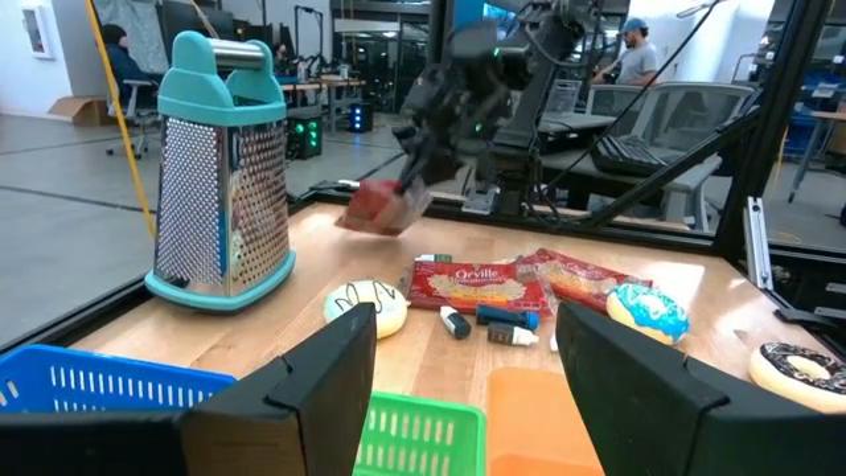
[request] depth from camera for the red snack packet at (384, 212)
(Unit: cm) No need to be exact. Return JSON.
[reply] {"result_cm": 57}
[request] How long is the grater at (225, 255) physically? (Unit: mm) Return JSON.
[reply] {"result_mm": 253}
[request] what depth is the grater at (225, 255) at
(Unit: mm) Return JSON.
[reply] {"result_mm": 409}
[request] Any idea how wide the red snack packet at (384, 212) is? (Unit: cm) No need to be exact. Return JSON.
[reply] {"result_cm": 10}
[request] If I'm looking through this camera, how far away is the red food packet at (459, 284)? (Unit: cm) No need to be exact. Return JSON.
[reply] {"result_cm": 51}
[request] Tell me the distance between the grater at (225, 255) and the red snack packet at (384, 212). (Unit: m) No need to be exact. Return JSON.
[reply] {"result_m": 0.22}
